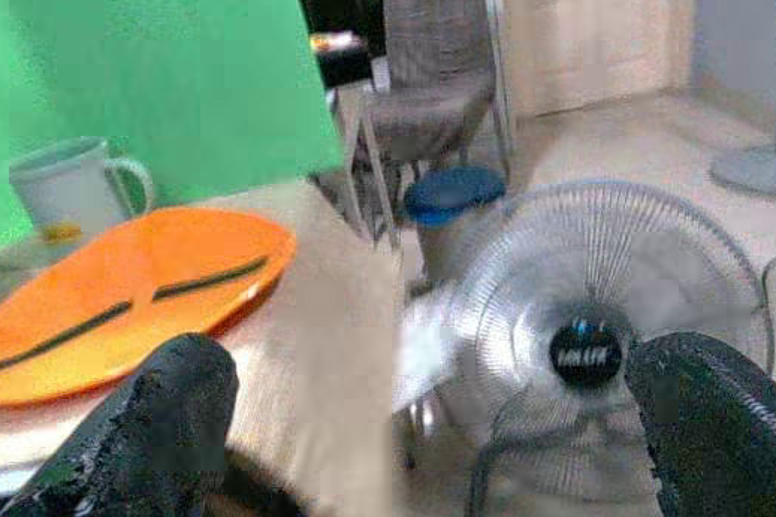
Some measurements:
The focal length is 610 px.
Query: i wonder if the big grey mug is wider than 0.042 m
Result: yes
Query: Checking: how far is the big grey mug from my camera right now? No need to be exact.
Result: about 0.46 m
